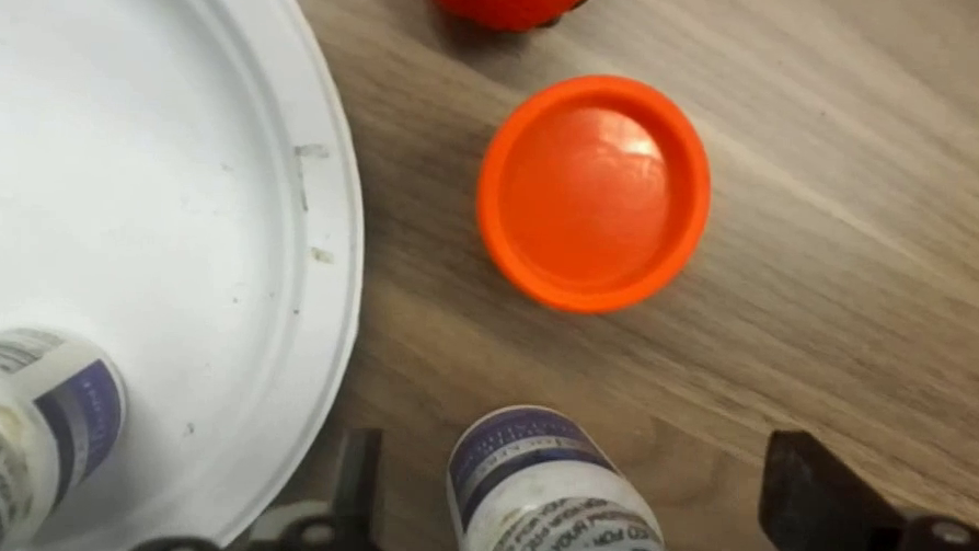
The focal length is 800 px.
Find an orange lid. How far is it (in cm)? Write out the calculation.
Location: (596, 170)
Endpoints: (510, 279), (678, 110)
Size in pixels = √((678 − 510)² + (279 − 110)²) = 238 px
Physical size ≈ 5.1 cm
Depth = focal length × physical size / size in pixels = 800 × 5.1 / 238 = 17.1 cm
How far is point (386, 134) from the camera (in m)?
0.224
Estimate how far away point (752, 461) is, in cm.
24.8
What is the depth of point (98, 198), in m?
0.222
